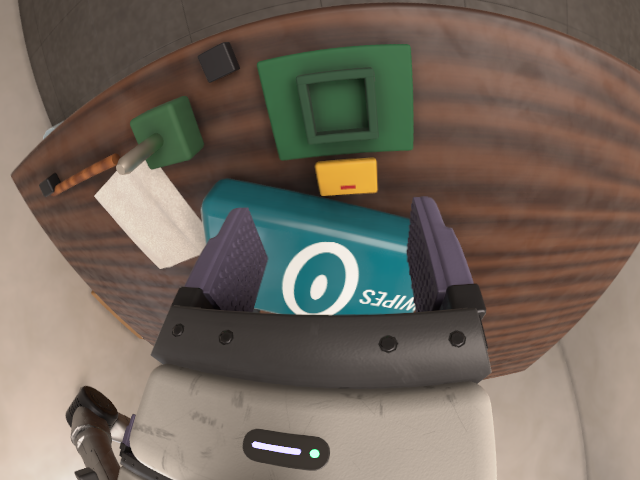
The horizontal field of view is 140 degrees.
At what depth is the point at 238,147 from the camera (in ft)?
0.825

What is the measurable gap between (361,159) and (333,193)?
4.3cm

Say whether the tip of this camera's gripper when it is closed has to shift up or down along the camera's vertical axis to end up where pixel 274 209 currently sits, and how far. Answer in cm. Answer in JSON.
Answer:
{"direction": "up", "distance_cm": 2.4}

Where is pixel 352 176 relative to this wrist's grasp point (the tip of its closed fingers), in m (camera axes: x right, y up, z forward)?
(0.023, 0.053, 0.098)

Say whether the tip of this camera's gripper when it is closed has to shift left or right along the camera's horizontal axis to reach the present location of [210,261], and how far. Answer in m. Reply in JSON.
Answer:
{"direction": "left", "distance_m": 0.050}

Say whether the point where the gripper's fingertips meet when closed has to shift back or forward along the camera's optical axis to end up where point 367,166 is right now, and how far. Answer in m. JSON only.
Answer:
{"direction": "forward", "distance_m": 0.090}

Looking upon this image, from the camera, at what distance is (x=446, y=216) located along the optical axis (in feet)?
0.937

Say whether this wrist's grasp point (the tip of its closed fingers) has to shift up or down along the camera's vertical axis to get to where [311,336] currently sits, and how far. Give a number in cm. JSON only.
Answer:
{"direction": "down", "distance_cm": 2.9}

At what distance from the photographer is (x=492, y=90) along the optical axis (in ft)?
0.589

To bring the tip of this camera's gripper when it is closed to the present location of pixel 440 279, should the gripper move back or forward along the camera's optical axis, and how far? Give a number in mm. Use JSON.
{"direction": "back", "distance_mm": 53}

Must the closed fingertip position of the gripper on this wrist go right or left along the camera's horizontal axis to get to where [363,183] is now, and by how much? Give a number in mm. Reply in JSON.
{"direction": "right", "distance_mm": 34}

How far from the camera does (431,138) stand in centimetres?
22.5

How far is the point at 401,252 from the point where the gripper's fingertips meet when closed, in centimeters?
14.3

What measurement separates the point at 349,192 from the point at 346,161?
32 mm

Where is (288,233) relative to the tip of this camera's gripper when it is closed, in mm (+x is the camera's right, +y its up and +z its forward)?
(-36, 2, 115)

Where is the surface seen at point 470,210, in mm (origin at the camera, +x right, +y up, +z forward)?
(179, 35, 275)

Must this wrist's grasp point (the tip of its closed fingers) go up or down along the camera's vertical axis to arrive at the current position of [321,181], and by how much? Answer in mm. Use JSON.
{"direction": "up", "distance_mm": 49}

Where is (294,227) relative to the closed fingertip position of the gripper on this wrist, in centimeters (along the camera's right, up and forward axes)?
(-3.0, 0.7, 11.2)

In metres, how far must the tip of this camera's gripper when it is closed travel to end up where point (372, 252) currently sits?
0.131

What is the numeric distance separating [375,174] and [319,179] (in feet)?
0.168
